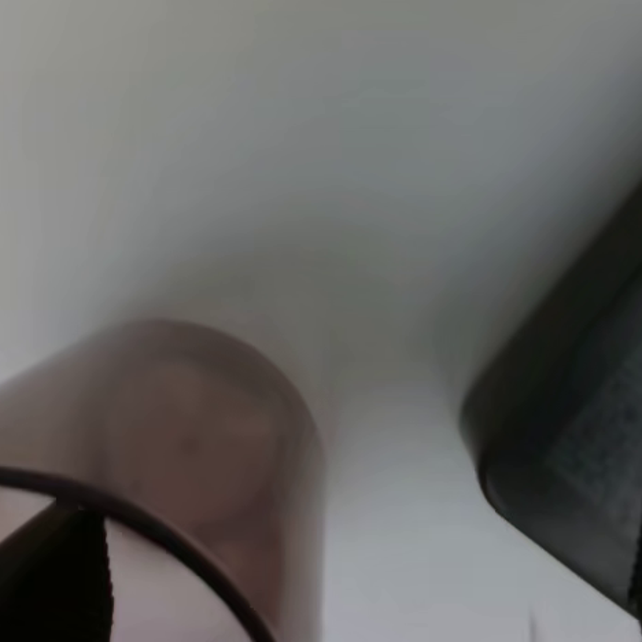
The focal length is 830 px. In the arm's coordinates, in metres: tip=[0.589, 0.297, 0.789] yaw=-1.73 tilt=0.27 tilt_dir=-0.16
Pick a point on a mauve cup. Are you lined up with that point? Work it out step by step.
Mauve cup: pixel (163, 428)
Going straight down, the gripper lands at: (363, 422)
Gap right in the image ≈ -0.043 m
Gap up in the image ≈ -0.002 m
Image right, in the arm's axes = (cos(yaw), sin(yaw)) = (cos(-1.73), sin(-1.73)) = (-0.159, -0.987)
Image up, in the arm's axes = (-sin(yaw), cos(yaw)) = (0.987, -0.159)
Move = gap right · image right + gap up · image up = -0.043 · (-0.159, -0.987) + (-0.002) · (0.987, -0.159) = (0.005, 0.043) m
Goal = tip + move = (0.589, 0.297) + (0.005, 0.043) = (0.594, 0.340) m
Distance to move = √(0.005² + 0.043²) = 0.043 m
Lined up (within 0.02 m)? 0.043 ≥ 0.02, so no
